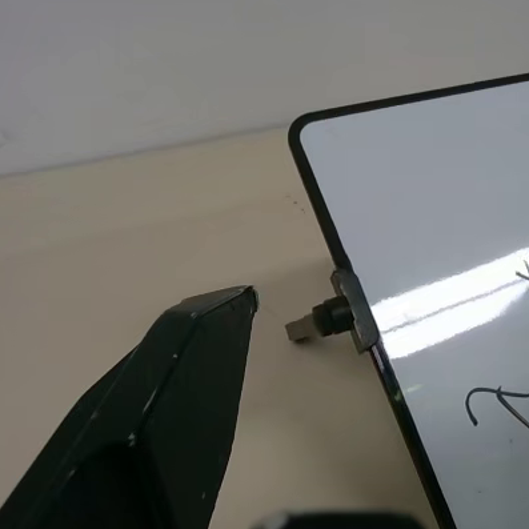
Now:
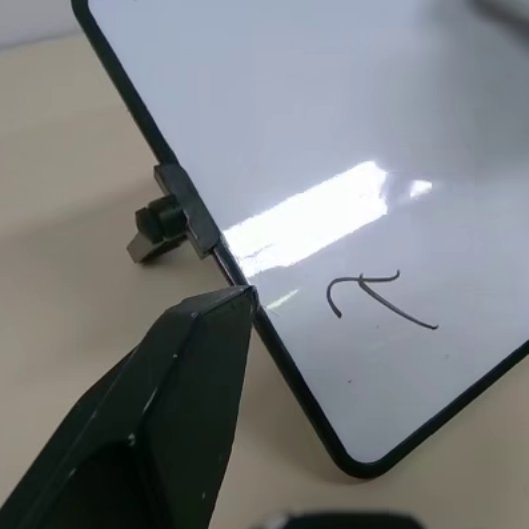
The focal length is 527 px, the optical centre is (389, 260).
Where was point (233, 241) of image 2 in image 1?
[389, 343]
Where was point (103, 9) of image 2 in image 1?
[311, 142]
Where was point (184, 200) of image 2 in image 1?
[353, 302]
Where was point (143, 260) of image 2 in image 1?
[298, 340]
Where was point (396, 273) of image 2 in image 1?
out of view
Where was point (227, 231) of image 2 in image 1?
[385, 333]
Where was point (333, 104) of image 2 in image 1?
[488, 228]
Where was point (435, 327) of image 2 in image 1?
out of view
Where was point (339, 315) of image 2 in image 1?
[475, 422]
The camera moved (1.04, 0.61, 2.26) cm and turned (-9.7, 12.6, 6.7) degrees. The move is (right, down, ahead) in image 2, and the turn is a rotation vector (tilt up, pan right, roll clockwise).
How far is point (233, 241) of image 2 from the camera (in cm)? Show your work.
Match in image 1: (389, 343)
Lens distortion: small
Corrected for the turn = (389, 343) rotated by (9.7, -12.6, -6.7) degrees = (277, 260)
Disparity in x = 277 - 233 = 44 px
Pixels from centre = 277 - 389 = -112 px
Depth = (focal length · move right - pixels from centre · move ahead) / disparity = (527 · 1.04 - (-112) · 2.26) / 44 = (548.08 - (-253.12)) / 44 = 801.2 / 44 = 18.2 cm
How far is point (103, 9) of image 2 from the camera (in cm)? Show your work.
Match in image 1: (311, 142)
Lens distortion: too large to triangulate
Estimated depth ≈ 18.2 cm
